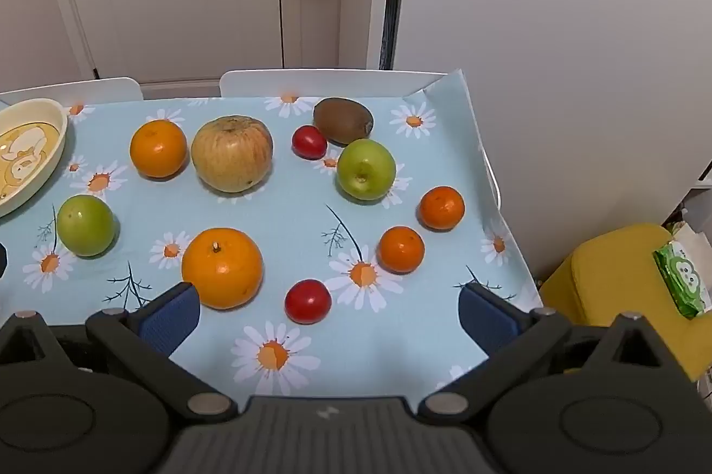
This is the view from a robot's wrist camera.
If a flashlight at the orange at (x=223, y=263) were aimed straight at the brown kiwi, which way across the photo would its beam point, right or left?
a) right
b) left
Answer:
a
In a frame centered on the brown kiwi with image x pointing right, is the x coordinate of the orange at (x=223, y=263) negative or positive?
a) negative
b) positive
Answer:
a
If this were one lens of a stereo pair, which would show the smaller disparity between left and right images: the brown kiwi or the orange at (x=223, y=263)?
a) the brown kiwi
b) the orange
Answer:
a
